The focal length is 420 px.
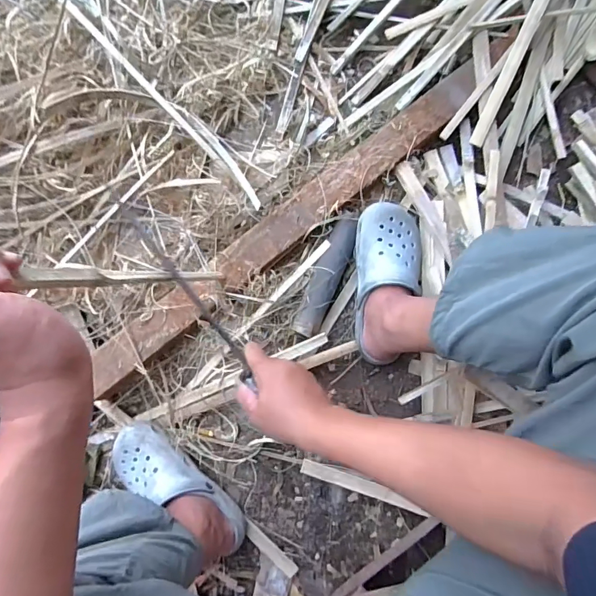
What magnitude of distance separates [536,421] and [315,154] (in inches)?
23.13

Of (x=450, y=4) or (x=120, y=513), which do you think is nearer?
(x=120, y=513)

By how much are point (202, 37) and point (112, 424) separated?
75.4cm

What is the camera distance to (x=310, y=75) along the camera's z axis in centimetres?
80.6

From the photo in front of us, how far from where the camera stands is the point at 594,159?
0.674 m

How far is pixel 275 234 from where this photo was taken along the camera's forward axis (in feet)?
2.368

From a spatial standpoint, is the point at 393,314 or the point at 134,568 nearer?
the point at 134,568

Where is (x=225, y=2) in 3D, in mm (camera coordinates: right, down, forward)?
(-142, -579, 815)

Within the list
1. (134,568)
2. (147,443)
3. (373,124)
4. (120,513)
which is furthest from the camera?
(373,124)

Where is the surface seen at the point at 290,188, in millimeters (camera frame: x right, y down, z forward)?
(-13, -199, 755)

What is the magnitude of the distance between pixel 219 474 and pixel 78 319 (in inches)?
14.96

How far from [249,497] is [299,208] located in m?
0.516

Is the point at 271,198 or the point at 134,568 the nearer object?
the point at 134,568

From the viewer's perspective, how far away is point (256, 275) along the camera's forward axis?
70.8cm

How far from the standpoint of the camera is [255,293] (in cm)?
70.7

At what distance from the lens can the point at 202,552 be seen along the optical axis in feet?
2.017

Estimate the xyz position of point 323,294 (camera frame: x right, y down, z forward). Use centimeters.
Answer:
(4.5, -0.6, 71.6)

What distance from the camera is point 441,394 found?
0.705 metres

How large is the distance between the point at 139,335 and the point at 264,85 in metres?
0.513

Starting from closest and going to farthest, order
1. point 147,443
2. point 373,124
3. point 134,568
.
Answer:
point 134,568 → point 147,443 → point 373,124

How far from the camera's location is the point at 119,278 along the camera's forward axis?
16.03 inches

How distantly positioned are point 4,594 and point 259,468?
549 millimetres

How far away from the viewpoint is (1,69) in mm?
653
